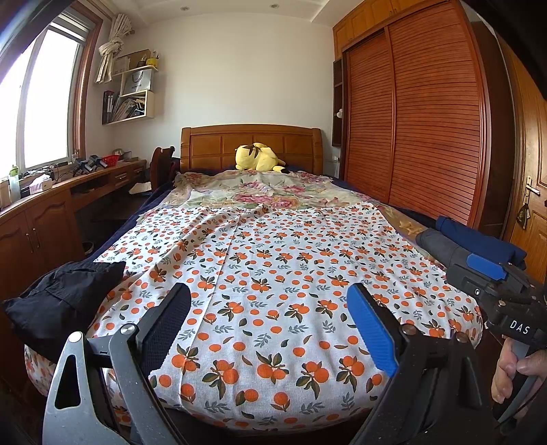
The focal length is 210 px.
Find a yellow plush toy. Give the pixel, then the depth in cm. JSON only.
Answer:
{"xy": [258, 157], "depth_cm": 171.9}

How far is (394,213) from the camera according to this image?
867mm

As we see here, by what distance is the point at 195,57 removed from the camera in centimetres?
153.7

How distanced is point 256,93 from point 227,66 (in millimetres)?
445

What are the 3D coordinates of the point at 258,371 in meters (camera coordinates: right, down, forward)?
(-0.013, 0.207, 0.257)

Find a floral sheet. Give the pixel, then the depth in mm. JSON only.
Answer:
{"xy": [267, 192], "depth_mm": 1316}

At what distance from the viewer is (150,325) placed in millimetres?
72

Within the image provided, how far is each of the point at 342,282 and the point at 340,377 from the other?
10.42 inches

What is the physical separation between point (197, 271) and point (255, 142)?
1.648m

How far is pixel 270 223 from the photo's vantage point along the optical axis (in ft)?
2.767

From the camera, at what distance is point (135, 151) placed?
179.6cm

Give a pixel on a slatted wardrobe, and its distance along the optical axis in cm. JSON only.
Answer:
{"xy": [421, 130], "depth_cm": 82.1}

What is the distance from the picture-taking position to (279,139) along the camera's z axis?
6.230 ft

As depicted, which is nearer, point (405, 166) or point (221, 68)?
point (405, 166)

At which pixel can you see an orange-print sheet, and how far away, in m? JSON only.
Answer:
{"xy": [274, 267], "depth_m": 0.555}

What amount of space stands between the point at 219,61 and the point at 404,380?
2.404 meters

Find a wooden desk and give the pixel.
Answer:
(68, 195)

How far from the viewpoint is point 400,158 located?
40.86 inches

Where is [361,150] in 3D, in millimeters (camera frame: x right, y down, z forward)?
(739, -623, 1459)

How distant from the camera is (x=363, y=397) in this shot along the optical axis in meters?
0.209

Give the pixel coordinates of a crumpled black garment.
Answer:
[65, 301]

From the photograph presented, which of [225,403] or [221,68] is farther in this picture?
[221,68]

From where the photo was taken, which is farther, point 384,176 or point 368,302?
point 384,176
